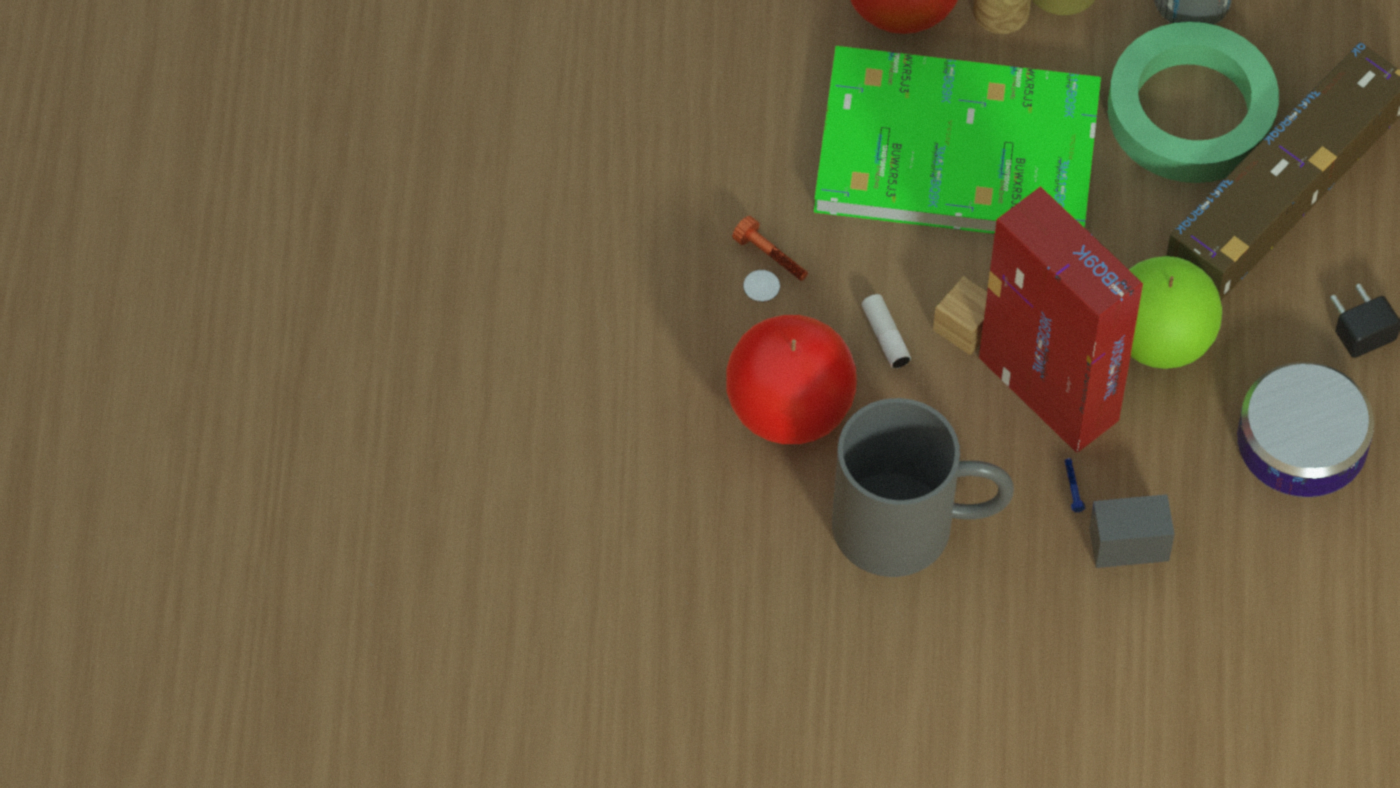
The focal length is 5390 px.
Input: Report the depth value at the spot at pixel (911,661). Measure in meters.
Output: 3.39m.
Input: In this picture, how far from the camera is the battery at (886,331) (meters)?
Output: 3.50m.
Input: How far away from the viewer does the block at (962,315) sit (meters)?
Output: 3.49m.
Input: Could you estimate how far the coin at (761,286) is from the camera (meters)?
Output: 3.53m.
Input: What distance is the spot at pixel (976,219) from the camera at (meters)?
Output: 3.54m.
